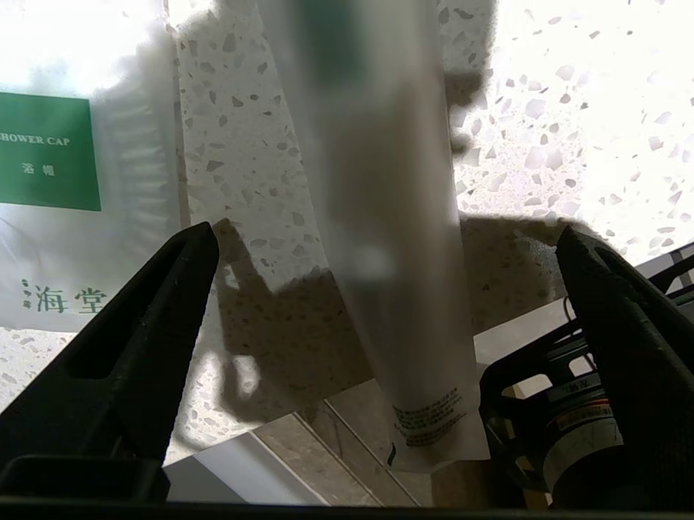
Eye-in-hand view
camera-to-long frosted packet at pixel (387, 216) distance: 12.1 cm
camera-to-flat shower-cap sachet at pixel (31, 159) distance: 12.1 cm
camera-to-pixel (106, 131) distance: 11.9 cm
